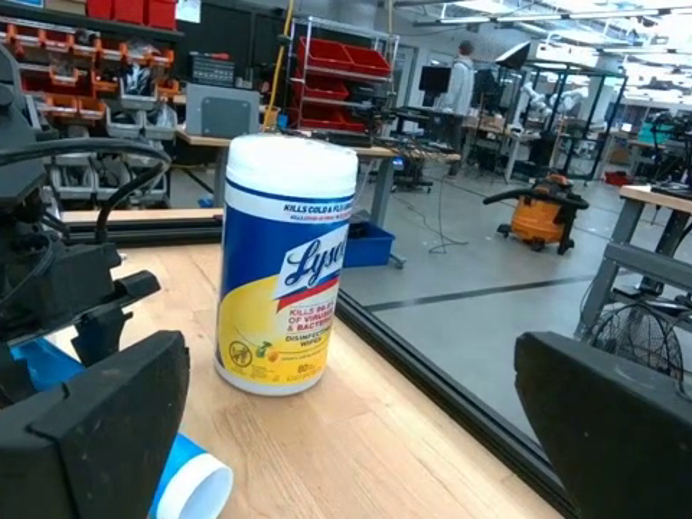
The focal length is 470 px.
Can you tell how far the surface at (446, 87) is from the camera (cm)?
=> 512.8 centimetres
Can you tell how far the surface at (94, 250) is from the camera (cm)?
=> 27.6 centimetres
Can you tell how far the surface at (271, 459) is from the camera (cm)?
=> 33.5 centimetres
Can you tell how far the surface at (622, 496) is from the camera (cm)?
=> 7.7 centimetres
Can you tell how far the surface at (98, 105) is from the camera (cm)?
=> 190.2 centimetres
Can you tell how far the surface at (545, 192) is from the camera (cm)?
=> 378.4 centimetres
